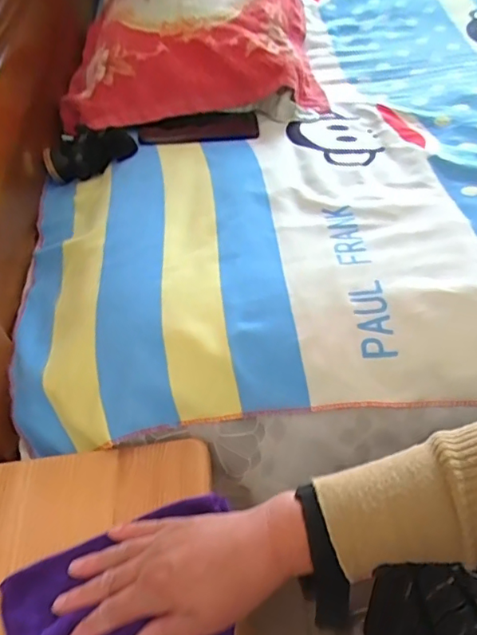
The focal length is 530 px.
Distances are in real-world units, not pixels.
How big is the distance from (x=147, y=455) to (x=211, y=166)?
0.404 metres

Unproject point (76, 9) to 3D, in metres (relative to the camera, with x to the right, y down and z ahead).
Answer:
(-0.309, -0.569, 1.213)

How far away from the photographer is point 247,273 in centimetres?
54.1

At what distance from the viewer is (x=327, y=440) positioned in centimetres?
47.0

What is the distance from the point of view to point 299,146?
0.744 m

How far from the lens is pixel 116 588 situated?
1.085 ft

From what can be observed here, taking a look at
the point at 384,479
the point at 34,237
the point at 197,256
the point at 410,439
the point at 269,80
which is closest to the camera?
the point at 384,479

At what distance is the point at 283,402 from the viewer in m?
0.449

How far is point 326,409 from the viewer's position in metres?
0.454

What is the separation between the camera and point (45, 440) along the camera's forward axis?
489 millimetres

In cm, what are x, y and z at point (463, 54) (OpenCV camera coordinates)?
(36.4, -40.2, 93.9)

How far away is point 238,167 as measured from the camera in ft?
2.309

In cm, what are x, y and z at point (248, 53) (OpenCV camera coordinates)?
(1.8, -34.4, 82.5)

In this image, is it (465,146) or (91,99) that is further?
(91,99)

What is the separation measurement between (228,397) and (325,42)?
779mm

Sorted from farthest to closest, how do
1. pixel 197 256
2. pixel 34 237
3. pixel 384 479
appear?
pixel 34 237 > pixel 197 256 > pixel 384 479

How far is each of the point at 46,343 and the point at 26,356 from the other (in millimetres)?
23

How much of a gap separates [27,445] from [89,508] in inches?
4.73

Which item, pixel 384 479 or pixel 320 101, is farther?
pixel 320 101

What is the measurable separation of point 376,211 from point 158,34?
0.428 meters

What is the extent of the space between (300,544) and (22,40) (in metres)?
0.780

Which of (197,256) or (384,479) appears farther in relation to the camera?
(197,256)

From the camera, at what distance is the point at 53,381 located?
0.486 meters
